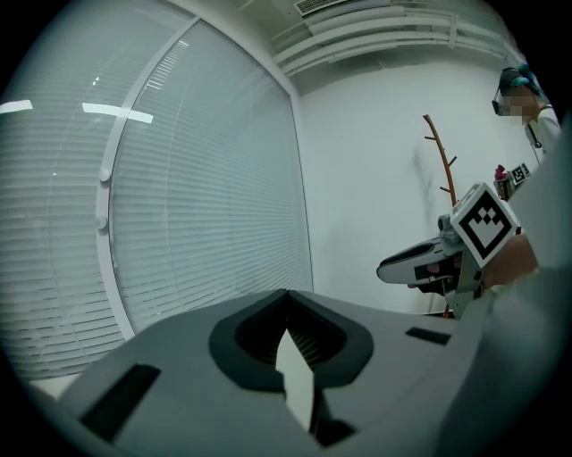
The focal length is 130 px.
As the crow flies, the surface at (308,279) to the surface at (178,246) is 90.2cm.
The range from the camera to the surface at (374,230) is 89.6cm.
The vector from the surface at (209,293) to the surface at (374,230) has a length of 106.0cm.
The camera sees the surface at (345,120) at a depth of 97.1cm.
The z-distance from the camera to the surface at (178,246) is 31.5cm.
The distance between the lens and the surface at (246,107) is 55.1cm.
